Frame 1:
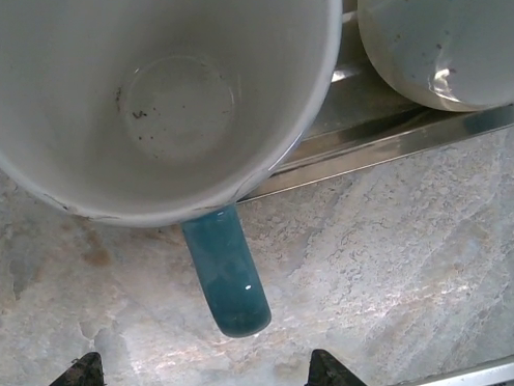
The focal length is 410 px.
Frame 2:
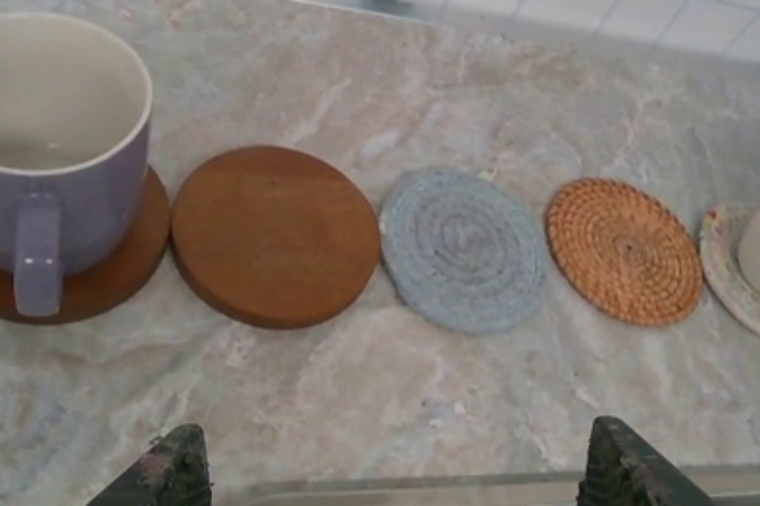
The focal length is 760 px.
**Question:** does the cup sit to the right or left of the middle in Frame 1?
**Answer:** left

